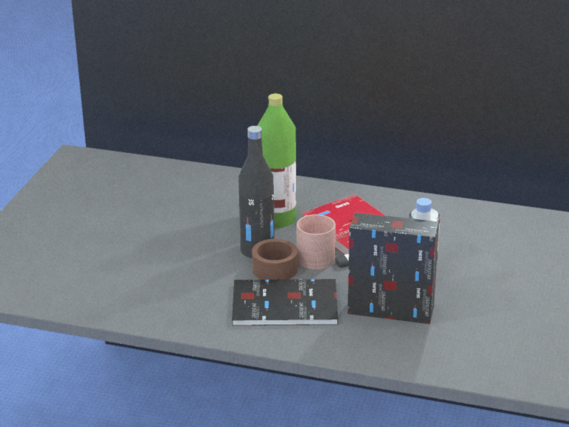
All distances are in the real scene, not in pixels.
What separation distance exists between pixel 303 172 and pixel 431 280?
83.9 centimetres

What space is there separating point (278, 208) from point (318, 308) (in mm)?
354

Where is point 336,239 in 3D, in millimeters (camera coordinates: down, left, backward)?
(58, -116, -2882)

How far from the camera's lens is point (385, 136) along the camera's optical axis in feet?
10.61

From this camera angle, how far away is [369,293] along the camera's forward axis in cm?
263.9

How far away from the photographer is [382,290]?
2.63 metres

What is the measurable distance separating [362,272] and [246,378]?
117.1 centimetres

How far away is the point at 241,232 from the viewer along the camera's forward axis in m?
2.85

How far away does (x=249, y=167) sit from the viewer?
9.071ft

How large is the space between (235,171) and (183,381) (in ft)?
2.55

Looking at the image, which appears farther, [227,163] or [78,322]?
[227,163]

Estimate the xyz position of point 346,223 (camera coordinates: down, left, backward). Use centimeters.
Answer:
(2.3, -13.9, -293.9)

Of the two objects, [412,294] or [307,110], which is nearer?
[412,294]

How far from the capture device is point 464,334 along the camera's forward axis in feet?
8.57

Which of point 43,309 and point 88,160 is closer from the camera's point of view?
point 43,309

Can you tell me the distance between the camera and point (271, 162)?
2887 mm

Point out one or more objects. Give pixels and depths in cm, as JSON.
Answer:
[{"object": "plug", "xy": [342, 260], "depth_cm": 281.8}]

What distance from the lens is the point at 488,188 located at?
322.5 cm
